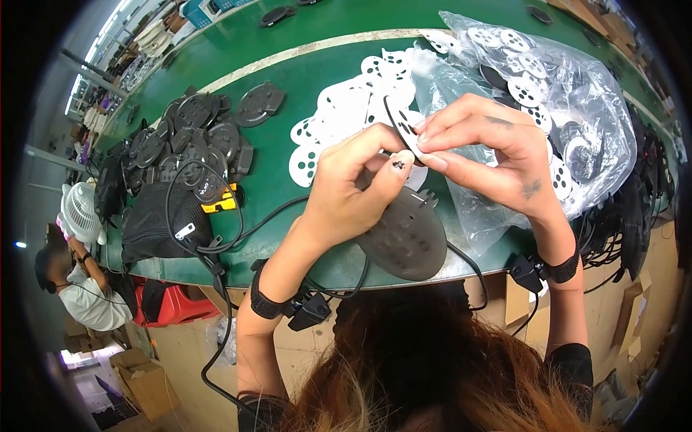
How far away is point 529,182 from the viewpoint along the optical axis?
0.112 metres

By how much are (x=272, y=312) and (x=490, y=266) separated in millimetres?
274

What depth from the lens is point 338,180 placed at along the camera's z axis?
0.146 meters

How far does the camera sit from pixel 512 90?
9.34 inches

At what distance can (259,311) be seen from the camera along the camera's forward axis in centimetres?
22.2

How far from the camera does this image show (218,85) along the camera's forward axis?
0.347 meters

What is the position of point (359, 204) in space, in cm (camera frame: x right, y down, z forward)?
(0.2, -0.9, 14.7)

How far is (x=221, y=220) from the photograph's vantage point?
1.035ft

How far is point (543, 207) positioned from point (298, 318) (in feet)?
0.957

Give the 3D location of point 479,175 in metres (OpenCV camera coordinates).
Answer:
(0.079, -0.027, 0.123)

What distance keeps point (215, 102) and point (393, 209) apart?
390mm

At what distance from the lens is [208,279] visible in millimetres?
300

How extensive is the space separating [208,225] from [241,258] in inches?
3.18

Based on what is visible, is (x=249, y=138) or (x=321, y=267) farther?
(x=249, y=138)

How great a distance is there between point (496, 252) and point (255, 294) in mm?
298

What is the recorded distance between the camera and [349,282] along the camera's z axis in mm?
266

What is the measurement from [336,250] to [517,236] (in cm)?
24.5

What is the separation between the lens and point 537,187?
11.3 cm

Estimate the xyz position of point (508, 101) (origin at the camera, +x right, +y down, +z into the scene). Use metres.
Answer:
(0.240, -0.184, 0.249)
